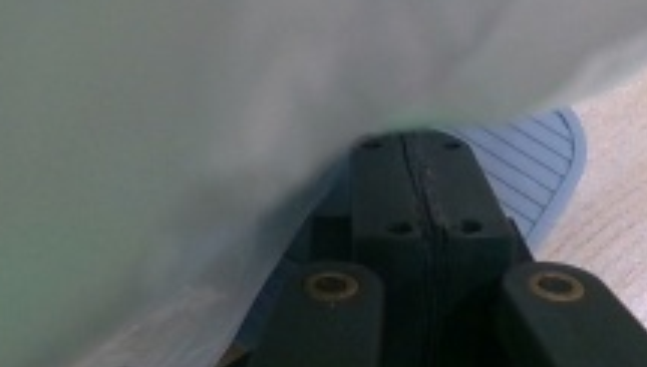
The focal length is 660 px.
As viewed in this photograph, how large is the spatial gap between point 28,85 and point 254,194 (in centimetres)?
5.4

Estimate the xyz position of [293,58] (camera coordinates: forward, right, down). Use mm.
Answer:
(121, -6, -23)

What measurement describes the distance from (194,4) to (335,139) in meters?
0.042

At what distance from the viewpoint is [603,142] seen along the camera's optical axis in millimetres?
120

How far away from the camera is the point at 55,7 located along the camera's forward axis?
13.3cm

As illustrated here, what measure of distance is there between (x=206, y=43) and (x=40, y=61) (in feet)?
0.110

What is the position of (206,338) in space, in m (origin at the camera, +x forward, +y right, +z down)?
(0.121, -0.021, 0.028)

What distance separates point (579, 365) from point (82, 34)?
11.4 cm

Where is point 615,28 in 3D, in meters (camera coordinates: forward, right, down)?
(0.111, 0.051, -0.027)

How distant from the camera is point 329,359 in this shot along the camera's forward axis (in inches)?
2.42

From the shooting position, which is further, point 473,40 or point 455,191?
point 473,40

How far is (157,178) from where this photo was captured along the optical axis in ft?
0.419

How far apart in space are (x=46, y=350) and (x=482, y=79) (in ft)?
0.330

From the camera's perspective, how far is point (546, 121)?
0.386ft

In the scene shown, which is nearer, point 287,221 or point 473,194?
point 473,194

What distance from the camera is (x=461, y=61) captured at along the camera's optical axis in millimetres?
118

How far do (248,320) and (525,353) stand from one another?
0.056 m

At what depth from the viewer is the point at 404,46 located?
11.9 centimetres

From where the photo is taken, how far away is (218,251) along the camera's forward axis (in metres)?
0.121

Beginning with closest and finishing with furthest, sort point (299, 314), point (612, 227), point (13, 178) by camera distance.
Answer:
point (299, 314)
point (612, 227)
point (13, 178)

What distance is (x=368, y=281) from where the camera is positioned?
0.073m

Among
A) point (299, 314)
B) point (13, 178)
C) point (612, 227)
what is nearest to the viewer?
point (299, 314)

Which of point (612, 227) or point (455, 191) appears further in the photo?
point (612, 227)
